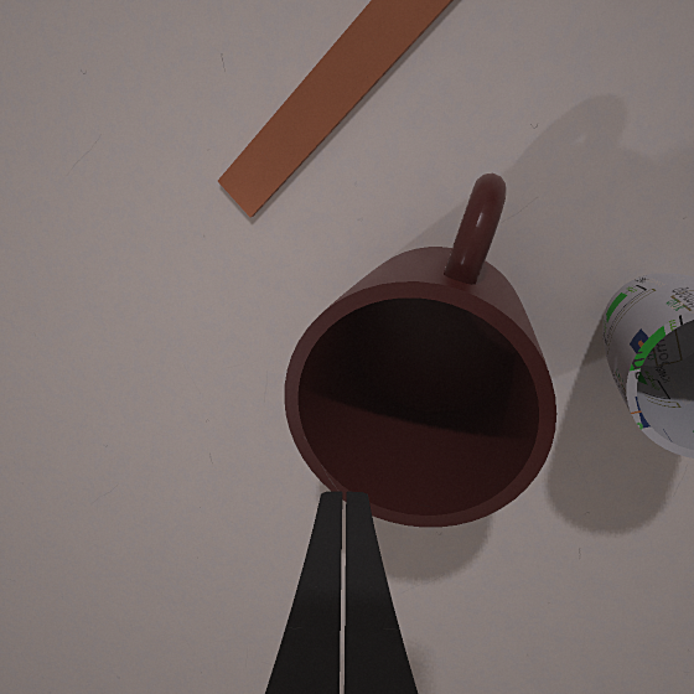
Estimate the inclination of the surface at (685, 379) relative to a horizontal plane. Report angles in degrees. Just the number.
82
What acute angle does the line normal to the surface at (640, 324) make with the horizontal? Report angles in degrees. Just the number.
1
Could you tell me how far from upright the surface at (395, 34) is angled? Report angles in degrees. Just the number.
90
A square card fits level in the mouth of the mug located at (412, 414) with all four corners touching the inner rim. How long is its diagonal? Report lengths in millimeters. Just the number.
72
